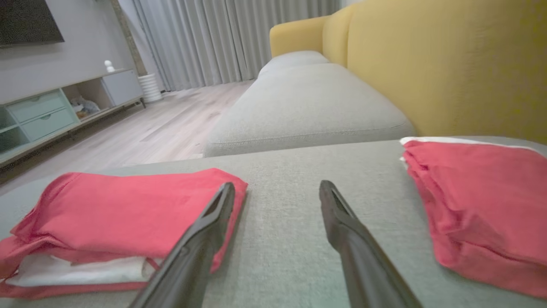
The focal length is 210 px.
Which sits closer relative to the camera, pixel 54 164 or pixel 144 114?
pixel 54 164

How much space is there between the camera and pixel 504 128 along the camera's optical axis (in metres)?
0.40

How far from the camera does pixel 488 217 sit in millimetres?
140

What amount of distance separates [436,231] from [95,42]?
3.46 m

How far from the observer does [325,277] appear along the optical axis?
157 mm

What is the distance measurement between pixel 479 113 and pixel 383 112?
0.600 feet

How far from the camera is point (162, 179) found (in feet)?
0.76

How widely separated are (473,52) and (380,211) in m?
0.40

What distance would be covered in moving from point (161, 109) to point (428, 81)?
8.796 feet

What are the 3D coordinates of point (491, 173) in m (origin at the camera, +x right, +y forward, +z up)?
(0.197, 0.183, -0.003)

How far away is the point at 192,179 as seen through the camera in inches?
9.09

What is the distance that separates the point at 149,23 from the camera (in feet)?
10.18

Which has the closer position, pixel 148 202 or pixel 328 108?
pixel 148 202

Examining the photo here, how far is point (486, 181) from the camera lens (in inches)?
6.82

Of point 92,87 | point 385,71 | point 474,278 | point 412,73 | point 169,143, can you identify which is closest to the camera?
point 474,278

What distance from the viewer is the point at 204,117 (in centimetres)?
193.6

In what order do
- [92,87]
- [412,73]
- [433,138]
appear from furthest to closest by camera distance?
[92,87], [412,73], [433,138]

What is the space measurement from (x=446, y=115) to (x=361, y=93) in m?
0.25

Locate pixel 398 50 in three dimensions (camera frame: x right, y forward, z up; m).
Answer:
(0.369, 0.613, 0.358)

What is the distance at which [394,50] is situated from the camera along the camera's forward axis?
2.103 feet

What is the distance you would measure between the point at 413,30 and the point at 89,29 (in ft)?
10.70

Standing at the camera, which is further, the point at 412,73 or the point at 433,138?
the point at 412,73

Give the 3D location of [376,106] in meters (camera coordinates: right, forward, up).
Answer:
(0.270, 0.550, 0.169)
